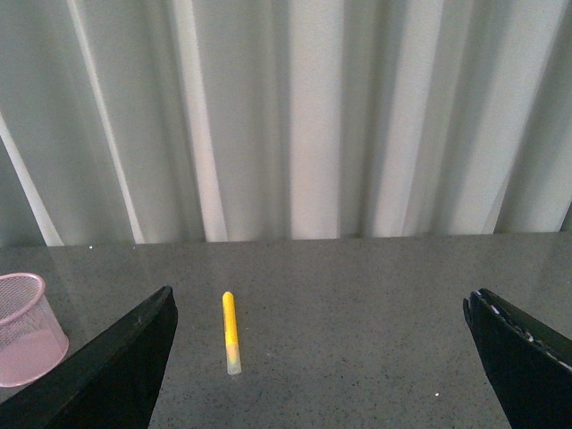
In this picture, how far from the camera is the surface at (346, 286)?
Roughly 550 mm from the viewpoint.
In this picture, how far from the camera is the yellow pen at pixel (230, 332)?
Roughly 456 mm from the viewpoint.
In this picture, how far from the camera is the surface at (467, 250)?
Roughly 633 mm from the viewpoint.
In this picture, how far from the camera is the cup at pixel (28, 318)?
Roughly 376 mm from the viewpoint.
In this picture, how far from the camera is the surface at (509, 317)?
Roughly 82 mm from the viewpoint.
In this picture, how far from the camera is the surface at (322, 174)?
Roughly 620 mm from the viewpoint.
